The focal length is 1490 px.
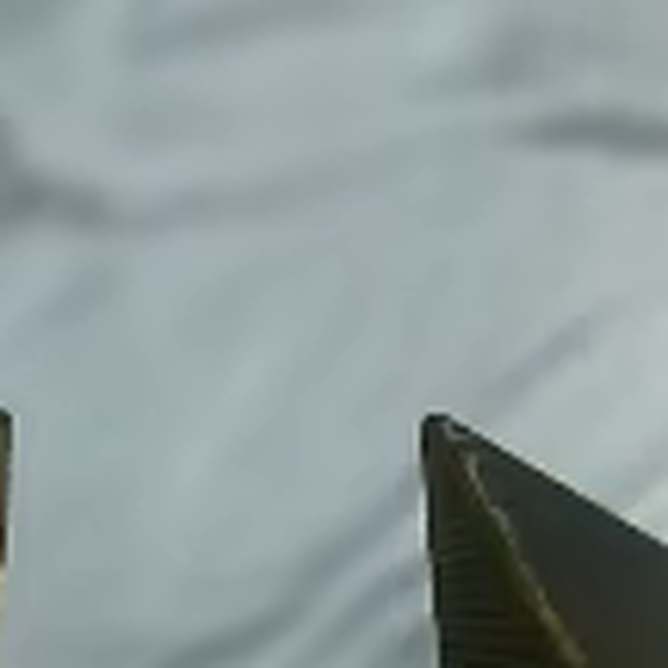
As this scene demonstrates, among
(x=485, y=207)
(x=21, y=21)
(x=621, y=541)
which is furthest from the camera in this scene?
(x=485, y=207)

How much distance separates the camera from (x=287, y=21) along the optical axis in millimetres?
290

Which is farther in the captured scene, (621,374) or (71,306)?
(621,374)

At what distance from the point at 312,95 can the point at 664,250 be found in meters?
0.143

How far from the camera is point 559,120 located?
0.355 metres

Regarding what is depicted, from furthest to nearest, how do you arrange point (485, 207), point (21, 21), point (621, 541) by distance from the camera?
1. point (485, 207)
2. point (21, 21)
3. point (621, 541)

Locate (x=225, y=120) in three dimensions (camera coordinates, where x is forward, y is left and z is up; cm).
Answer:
(29.4, 2.2, 4.3)

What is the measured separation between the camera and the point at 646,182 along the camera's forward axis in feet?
1.272

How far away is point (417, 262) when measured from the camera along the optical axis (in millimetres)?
351

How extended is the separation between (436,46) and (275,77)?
0.042 meters

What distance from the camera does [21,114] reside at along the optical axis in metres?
0.265

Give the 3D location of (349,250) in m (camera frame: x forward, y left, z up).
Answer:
(0.335, -0.003, 0.019)

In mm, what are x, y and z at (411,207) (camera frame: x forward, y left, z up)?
(340, -18, 29)

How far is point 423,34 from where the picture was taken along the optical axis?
12.34 inches

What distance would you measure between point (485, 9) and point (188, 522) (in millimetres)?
136

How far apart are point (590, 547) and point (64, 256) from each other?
20.8cm

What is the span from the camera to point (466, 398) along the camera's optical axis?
390mm

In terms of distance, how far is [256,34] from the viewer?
0.287 metres

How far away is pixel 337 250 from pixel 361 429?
5.7 centimetres

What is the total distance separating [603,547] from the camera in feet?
0.308

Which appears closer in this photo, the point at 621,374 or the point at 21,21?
the point at 21,21
